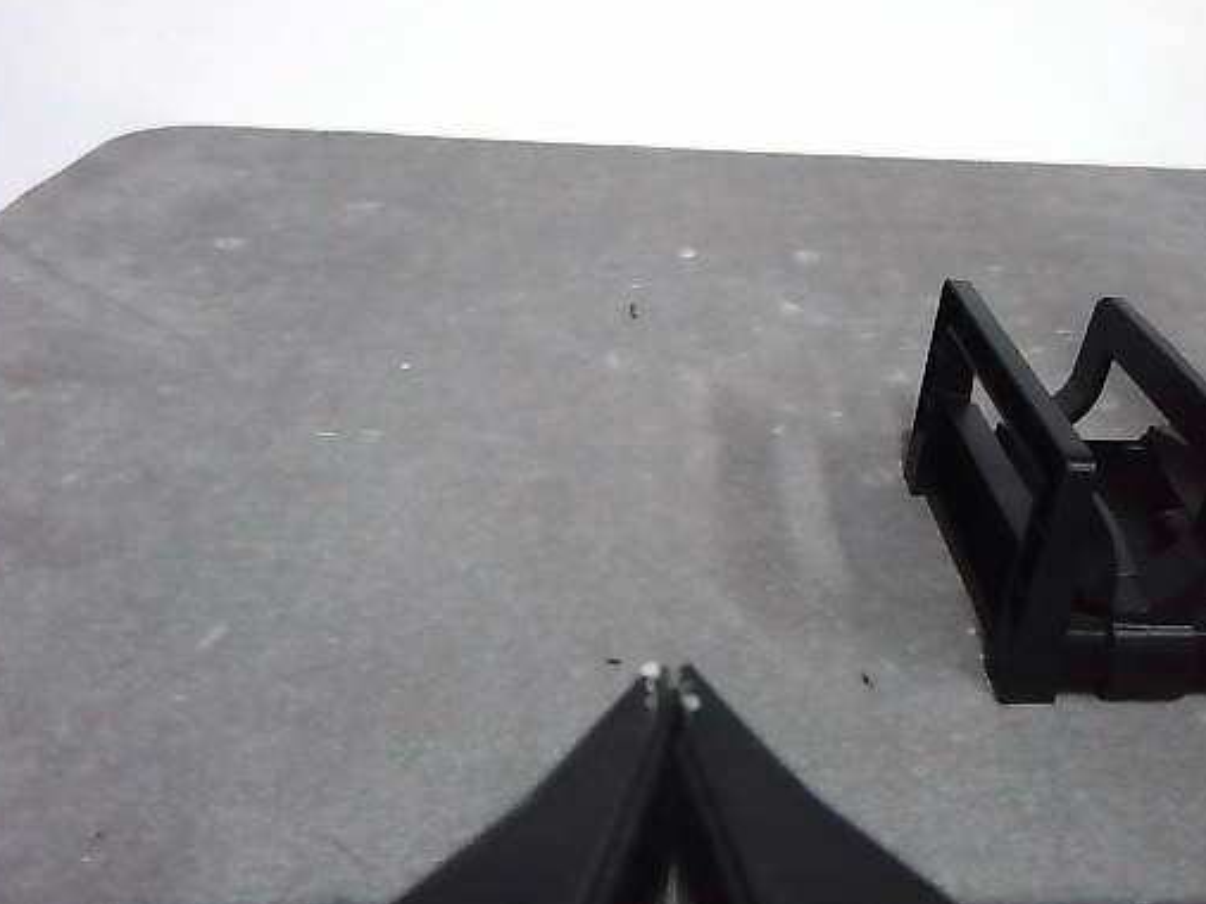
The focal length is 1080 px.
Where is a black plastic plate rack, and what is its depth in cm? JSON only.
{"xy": [1192, 555], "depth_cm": 30.0}
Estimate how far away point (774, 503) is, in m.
0.384
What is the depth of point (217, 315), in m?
0.485
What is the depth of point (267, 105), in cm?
73.0
